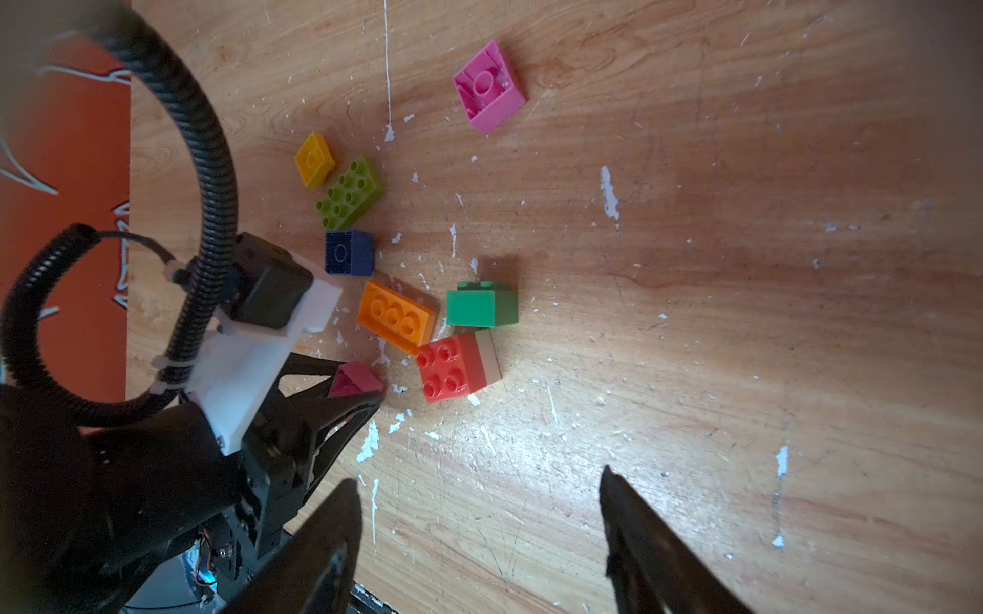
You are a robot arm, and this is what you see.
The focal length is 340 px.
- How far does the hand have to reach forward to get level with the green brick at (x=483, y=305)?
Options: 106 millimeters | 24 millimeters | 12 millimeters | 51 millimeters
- 106 millimeters
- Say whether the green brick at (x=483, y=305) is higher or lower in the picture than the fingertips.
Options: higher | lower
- higher
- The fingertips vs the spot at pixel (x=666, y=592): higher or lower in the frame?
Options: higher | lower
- higher
